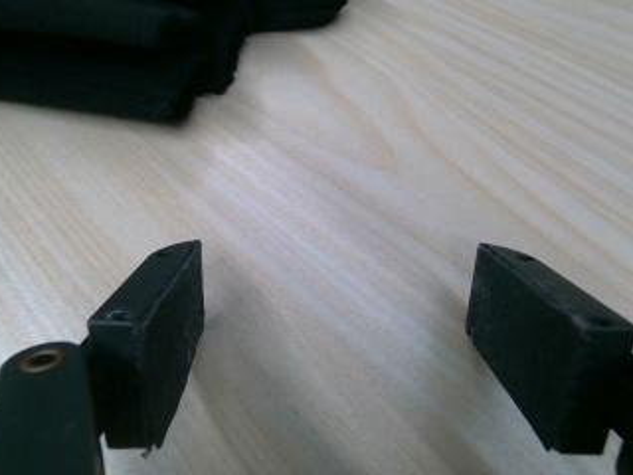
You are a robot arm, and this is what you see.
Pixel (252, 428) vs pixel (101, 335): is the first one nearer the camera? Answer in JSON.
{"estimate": false}
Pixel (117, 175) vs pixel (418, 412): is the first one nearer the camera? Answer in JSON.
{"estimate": false}
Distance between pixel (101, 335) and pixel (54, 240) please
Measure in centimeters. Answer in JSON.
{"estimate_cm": 7.1}
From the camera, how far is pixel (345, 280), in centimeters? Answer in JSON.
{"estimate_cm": 11.5}
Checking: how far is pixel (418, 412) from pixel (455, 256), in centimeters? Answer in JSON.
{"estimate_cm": 4.3}
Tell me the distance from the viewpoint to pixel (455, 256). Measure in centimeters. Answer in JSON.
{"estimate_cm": 12.0}
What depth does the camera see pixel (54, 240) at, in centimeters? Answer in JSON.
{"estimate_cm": 11.5}
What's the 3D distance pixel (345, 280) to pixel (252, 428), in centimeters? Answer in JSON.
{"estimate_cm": 4.3}
